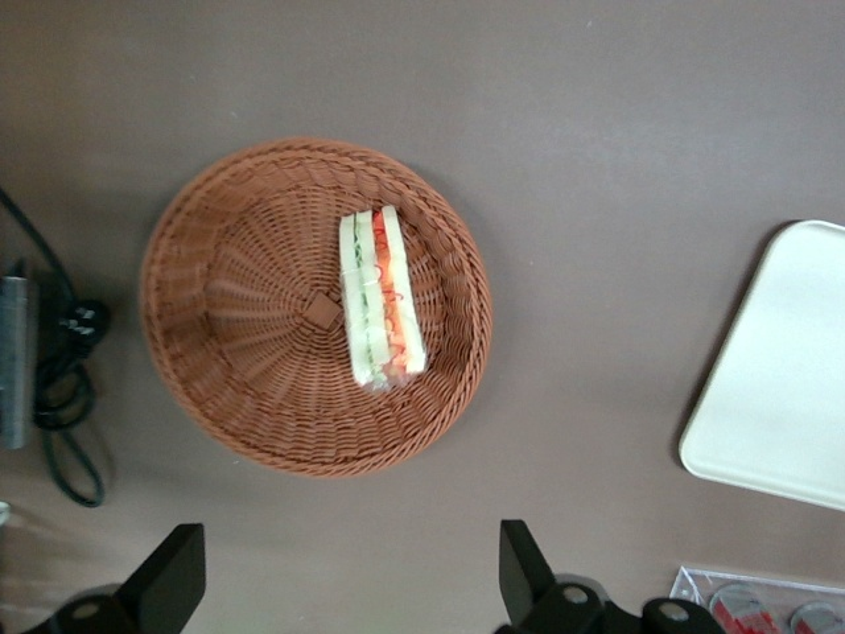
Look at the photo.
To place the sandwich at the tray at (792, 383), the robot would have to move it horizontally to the right in the image.
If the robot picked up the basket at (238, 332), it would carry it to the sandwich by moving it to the right in the frame.
